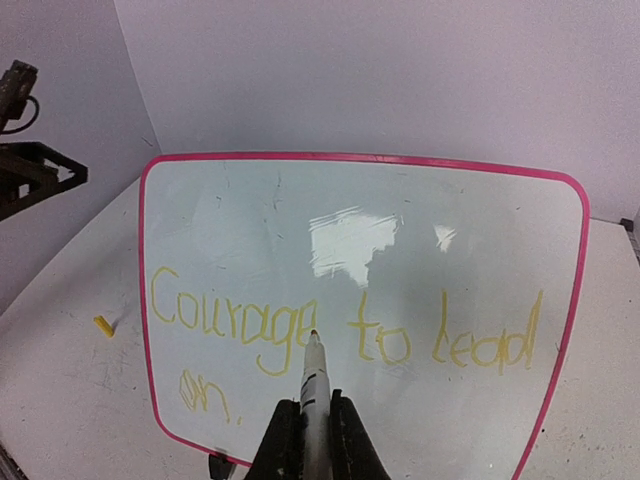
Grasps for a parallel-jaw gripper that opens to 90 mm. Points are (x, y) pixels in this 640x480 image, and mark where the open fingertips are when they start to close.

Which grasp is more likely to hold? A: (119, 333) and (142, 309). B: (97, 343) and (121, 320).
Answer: B

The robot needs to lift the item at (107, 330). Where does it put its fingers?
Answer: [[103, 342], [113, 318]]

